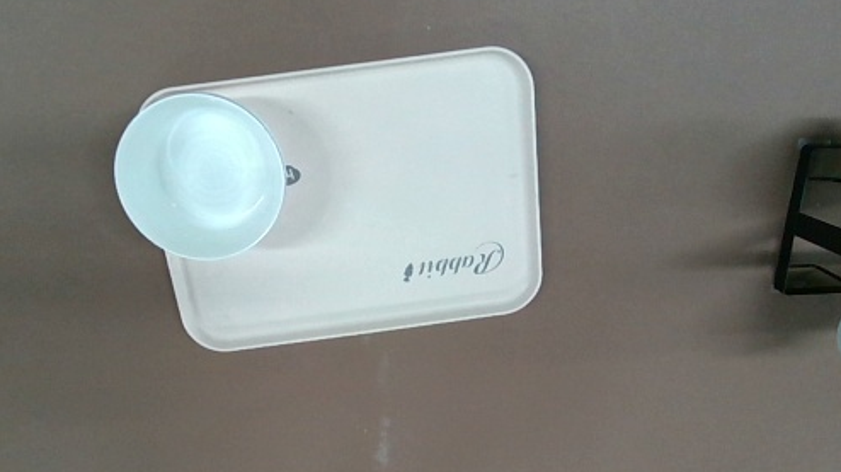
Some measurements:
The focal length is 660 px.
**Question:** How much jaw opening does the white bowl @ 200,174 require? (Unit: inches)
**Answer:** About 4.7 inches.

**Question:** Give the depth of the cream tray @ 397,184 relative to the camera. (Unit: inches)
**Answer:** About 21.0 inches.

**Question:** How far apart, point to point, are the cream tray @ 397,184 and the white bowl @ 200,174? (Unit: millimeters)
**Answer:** About 155 millimeters.

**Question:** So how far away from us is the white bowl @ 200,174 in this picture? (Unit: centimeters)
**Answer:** About 50.6 centimeters.

